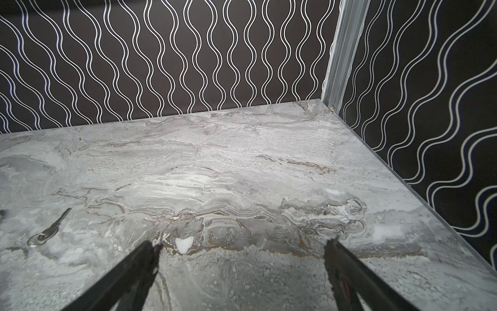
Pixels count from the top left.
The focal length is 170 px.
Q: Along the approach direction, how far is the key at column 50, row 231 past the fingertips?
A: Around 9.7 cm to go.
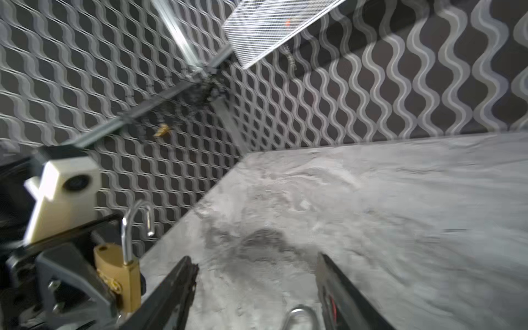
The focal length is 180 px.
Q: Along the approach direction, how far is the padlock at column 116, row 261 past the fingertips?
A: Around 4.0 cm to go.
